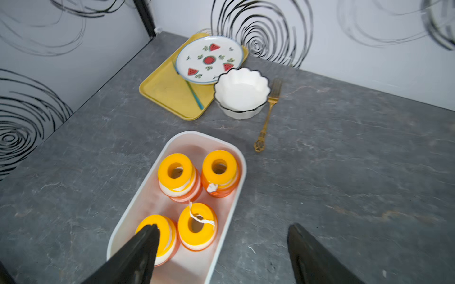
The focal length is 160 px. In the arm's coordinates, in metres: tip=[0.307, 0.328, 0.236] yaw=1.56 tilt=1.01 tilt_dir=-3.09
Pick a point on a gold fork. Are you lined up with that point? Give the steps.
Gold fork: pixel (259, 145)
Where the gripper would land if lowered straight down: (236, 239)
Error right in the picture ≈ 0.060 m
Error up in the picture ≈ 0.176 m
Picture right, in the arm's axes = (cos(yaw), sin(yaw)) = (cos(1.56), sin(1.56)) = (0.011, 1.000)
Picture up, in the arm's axes = (-sin(yaw), cos(yaw)) = (-1.000, 0.011)
Move = error right × picture right + error up × picture up = 0.060 × (0.011, 1.000) + 0.176 × (-1.000, 0.011) = (-0.175, 0.062) m
Goal = tip + move = (0.307, 0.328) + (-0.175, 0.062) = (0.132, 0.390) m
Length of the move = √((-0.175)² + 0.062²) = 0.186 m
Lined up (within 0.02 m)? 0.186 ≥ 0.02, so no
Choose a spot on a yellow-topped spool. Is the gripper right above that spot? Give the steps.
Yellow-topped spool: pixel (198, 234)
Where the gripper would land if lowered straight down: (236, 239)
Error right in the picture ≈ -0.059 m
Error up in the picture ≈ 0.006 m
Picture right, in the arm's axes = (cos(yaw), sin(yaw)) = (cos(1.56), sin(1.56)) = (0.011, 1.000)
Picture up, in the arm's axes = (-sin(yaw), cos(yaw)) = (-1.000, 0.011)
Move = error right × picture right + error up × picture up = -0.059 × (0.011, 1.000) + 0.006 × (-1.000, 0.011) = (-0.007, -0.059) m
Goal = tip + move = (0.307, 0.328) + (-0.007, -0.059) = (0.300, 0.269) m
Length of the move = √((-0.007)² + (-0.059)²) = 0.059 m
Lined up (within 0.02 m)? 0.059 ≥ 0.02, so no
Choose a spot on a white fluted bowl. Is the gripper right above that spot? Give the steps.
White fluted bowl: pixel (242, 90)
Where the gripper would land if lowered straight down: (236, 239)
Error right in the picture ≈ 0.029 m
Error up in the picture ≈ 0.331 m
Picture right, in the arm's axes = (cos(yaw), sin(yaw)) = (cos(1.56), sin(1.56)) = (0.011, 1.000)
Picture up, in the arm's axes = (-sin(yaw), cos(yaw)) = (-1.000, 0.011)
Move = error right × picture right + error up × picture up = 0.029 × (0.011, 1.000) + 0.331 × (-1.000, 0.011) = (-0.331, 0.033) m
Goal = tip + move = (0.307, 0.328) + (-0.331, 0.033) = (-0.024, 0.361) m
Length of the move = √((-0.331)² + 0.033²) = 0.333 m
Lined up (within 0.02 m)? 0.333 ≥ 0.02, so no
